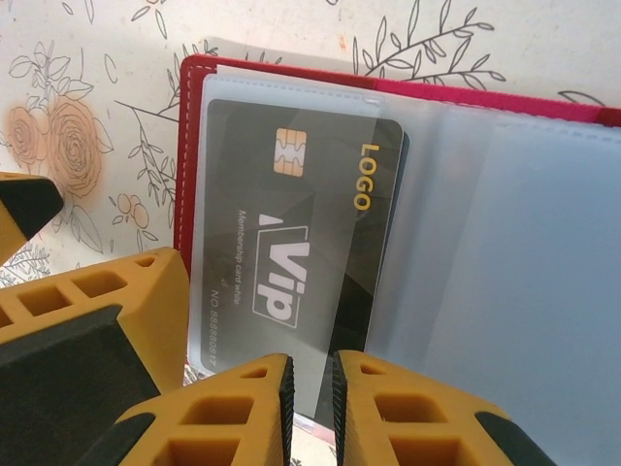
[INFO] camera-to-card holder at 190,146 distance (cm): 11.2
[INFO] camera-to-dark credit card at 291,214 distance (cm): 9.6
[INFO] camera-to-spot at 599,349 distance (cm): 7.8
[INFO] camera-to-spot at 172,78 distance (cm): 12.4
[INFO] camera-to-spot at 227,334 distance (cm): 11.6
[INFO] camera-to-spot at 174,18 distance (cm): 11.9
